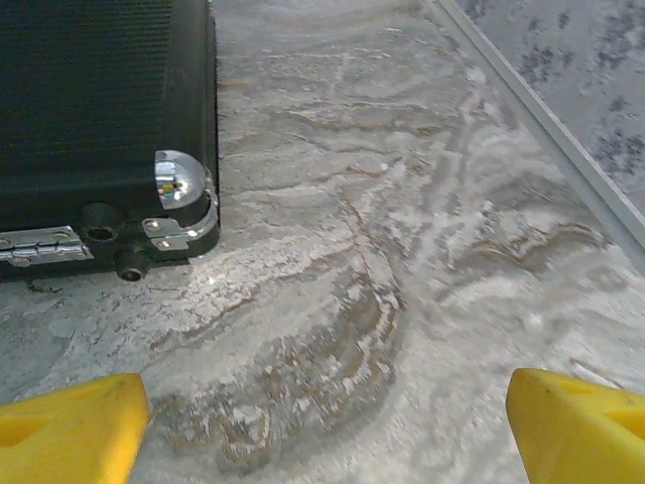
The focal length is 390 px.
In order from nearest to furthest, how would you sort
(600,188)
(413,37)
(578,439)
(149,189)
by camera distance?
(578,439) → (149,189) → (600,188) → (413,37)

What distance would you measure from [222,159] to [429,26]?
0.731 ft

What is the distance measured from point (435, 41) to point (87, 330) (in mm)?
316

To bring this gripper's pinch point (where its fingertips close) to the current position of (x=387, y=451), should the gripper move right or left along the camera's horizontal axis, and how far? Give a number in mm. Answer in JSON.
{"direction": "right", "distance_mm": 24}

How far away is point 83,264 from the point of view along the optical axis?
0.17 metres

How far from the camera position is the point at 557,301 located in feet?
0.63

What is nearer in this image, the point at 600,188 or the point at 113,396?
the point at 113,396

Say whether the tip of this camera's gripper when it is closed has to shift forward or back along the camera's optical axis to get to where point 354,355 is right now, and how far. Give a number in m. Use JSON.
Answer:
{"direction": "forward", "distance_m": 0.079}

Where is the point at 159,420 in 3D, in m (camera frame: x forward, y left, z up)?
(0.153, 0.065, -0.070)

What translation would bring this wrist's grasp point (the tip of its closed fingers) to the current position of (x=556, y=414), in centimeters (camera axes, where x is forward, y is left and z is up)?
(-1.7, -4.4, 0.2)

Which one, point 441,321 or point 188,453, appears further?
point 441,321

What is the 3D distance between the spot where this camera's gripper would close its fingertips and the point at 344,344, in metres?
0.08

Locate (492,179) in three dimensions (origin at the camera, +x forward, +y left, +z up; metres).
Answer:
(0.236, -0.101, 0.038)

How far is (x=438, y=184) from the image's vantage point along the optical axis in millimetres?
232

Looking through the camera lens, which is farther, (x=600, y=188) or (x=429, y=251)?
(x=600, y=188)

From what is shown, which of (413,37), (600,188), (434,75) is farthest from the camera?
(413,37)

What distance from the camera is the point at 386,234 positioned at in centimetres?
20.9

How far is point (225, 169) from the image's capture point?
0.745ft

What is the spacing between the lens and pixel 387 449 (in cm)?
15.3

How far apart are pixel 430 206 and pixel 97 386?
0.602 ft

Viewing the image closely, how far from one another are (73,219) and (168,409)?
8.2 cm

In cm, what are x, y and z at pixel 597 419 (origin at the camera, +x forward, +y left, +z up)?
(6.7, -4.7, -3.0)

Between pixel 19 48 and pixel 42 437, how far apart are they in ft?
0.59

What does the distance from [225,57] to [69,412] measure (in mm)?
274

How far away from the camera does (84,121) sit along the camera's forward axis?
14.8 centimetres

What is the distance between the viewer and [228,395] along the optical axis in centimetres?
16.0

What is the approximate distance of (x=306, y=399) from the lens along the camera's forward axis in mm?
161
